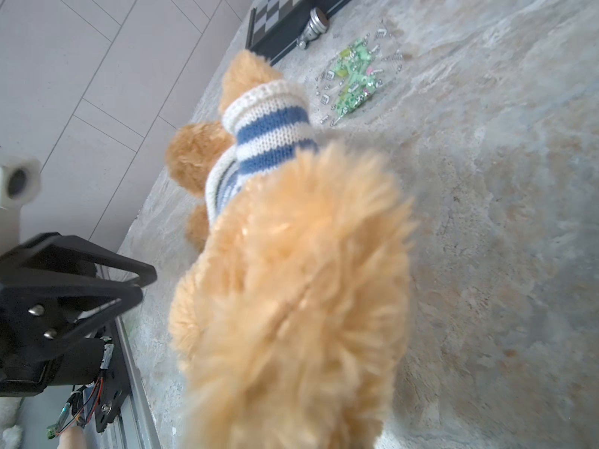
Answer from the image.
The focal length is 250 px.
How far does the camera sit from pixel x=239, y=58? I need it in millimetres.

roughly 148 millimetres

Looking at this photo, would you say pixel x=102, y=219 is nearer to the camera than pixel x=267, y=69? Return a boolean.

false

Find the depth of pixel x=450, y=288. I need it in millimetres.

roughly 161 millimetres

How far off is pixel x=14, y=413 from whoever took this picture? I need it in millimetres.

roughly 567 millimetres

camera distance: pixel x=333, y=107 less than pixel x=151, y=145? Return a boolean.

true

